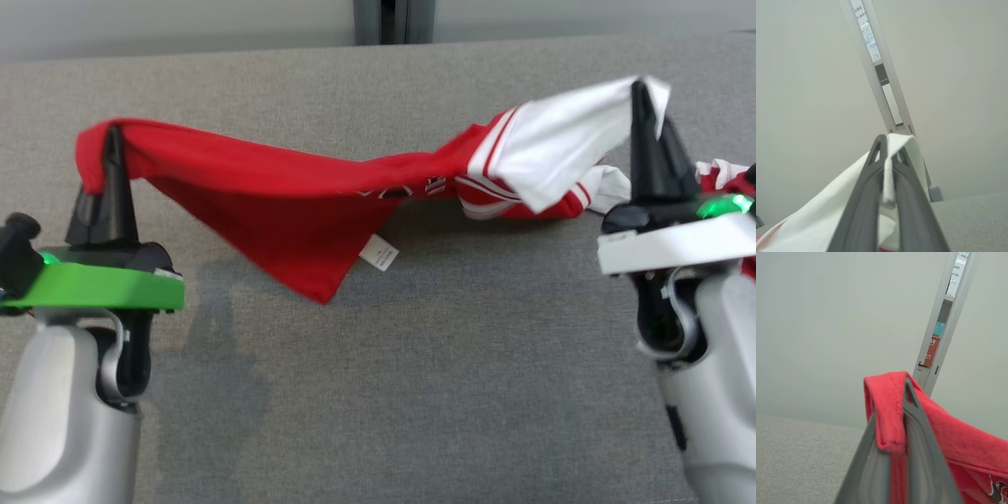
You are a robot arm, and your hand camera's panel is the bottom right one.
1. How far away does the spot at column 912, row 344 sit from the point where this was shot (centimetres)? Answer in JSON.
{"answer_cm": 60.2}
2. Camera-to-spot at column 886, row 296 range (centimetres)? Answer in JSON.
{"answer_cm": 53.6}
3. Say which is more distant from the camera: the spot at column 1002, row 269 or the spot at column 817, row 491. Answer in JSON.
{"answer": "spot at column 1002, row 269"}
4. I want to know how far the spot at column 988, row 404 is from the camera. I need it in centimetres. Answer in JSON.
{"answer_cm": 72.5}
5. Estimate the distance from the camera to the spot at column 875, row 332. I need it in centimetres. Answer in JSON.
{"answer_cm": 57.6}
6. Find the depth of the spot at column 806, row 405. I need it in centimetres. Answer in JSON.
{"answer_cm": 66.2}
